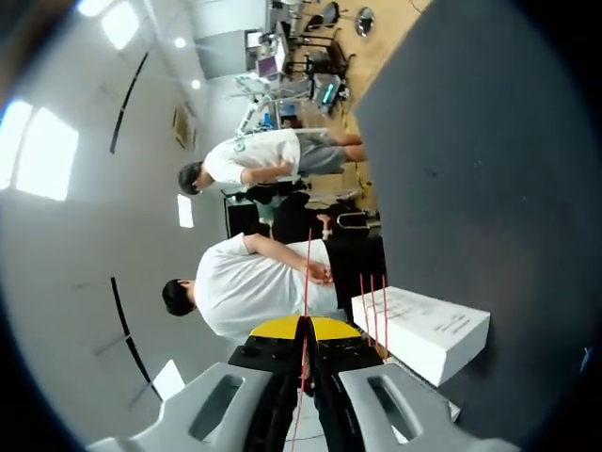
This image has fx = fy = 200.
Along the viewing direction, how far away is point [158, 101]? (Unit: centimeters)
Answer:
I'd estimate 192.6 centimeters.
How far does the camera sit from point [419, 166]? (Unit: centimeters)
Answer:
The camera is 29.7 centimeters from point [419, 166].
i need the depth for point [229, 199]
(Unit: centimeters)
Answer:
The depth is 542.6 centimeters.
Is point [435, 327] further away from the camera than point [318, 109]? True or false?
Answer:
False.
What's the straight distance from point [200, 303] over to point [227, 289]? (Unit: centimeters)
Answer:
18.0 centimeters
Looking at this photo, what's the depth of point [227, 289]? (Unit: centimeters)
Answer:
About 80.8 centimeters.
How far away from the viewer does point [200, 303] sit? (Unit: centimeters)
Answer:
I'd estimate 81.3 centimeters.
